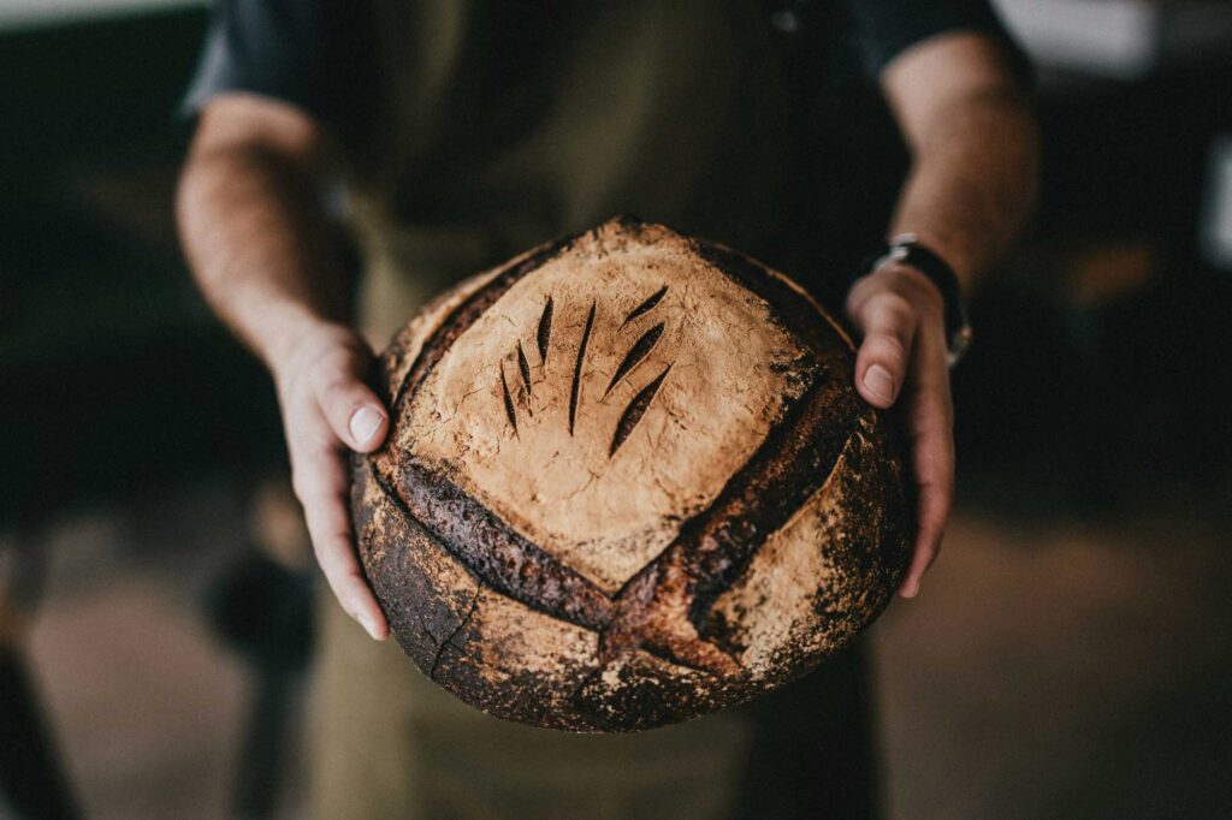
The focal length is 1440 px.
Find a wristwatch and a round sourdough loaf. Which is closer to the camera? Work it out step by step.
Wristwatch: pixel (937, 277), depth ≈ 76.5 cm
Round sourdough loaf: pixel (628, 483), depth ≈ 63.0 cm
Comparison: 63.0 < 76.5
Closer to the camera: round sourdough loaf
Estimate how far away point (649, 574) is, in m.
0.629
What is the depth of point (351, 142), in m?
0.919
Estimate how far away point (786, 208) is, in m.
0.945
